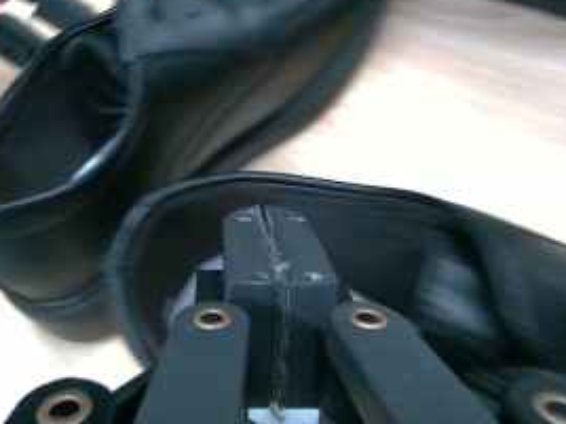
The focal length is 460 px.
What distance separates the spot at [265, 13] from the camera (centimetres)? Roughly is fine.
I'd say 21 centimetres.
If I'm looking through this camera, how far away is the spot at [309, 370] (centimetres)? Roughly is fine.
8 centimetres.
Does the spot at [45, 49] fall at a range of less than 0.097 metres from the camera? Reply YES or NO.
NO
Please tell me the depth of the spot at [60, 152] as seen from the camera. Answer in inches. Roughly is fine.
8 inches or so.
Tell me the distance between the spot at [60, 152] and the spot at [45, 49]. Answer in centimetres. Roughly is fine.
Close to 4 centimetres.
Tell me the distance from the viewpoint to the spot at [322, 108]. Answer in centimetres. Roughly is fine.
I'd say 26 centimetres.
